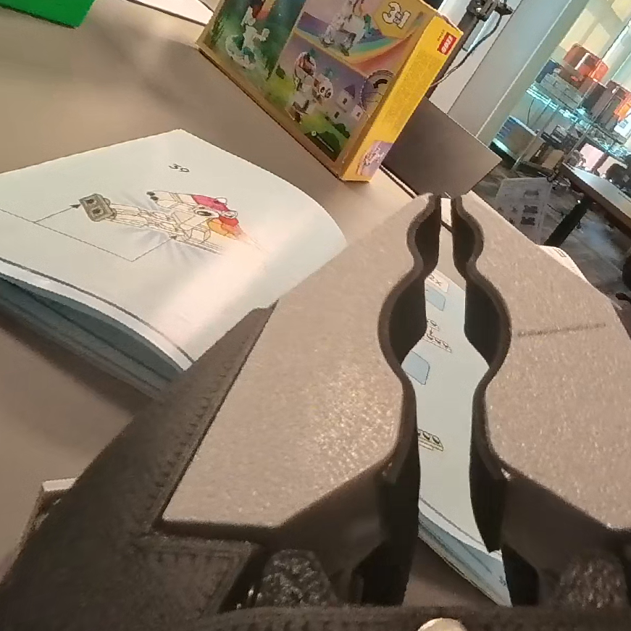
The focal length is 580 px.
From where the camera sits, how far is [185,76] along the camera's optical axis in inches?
17.75

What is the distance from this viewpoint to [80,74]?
364 millimetres

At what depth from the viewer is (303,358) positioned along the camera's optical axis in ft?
0.296

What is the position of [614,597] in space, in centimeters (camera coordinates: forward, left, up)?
(5.5, -3.0, -2.7)

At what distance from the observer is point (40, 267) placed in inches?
8.08

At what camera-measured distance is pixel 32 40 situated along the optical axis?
36.9 centimetres

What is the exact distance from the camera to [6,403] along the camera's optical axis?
182 mm

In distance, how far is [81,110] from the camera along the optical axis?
333mm

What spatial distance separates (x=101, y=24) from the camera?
449 mm

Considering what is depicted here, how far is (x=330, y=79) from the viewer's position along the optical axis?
1.439 ft

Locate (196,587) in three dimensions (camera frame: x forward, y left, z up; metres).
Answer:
(0.067, 0.010, -0.027)
